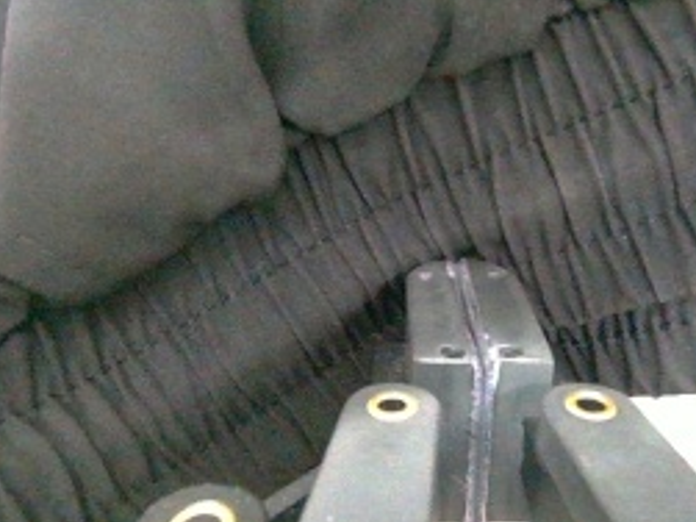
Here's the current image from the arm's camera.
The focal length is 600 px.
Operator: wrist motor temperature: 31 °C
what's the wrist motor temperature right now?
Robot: the wrist motor is at 31 °c.
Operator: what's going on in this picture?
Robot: a grey robot gripper is right up against a dark piece of fabric with a gathered, elastic-looking band, and a bit of white surface shows at the right edge.
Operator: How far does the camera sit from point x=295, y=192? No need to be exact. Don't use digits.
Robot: one hundred seven millimetres
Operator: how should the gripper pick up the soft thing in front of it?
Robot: pinch a fold gently, don't yank
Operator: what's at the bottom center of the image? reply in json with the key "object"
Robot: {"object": "robot gripper"}
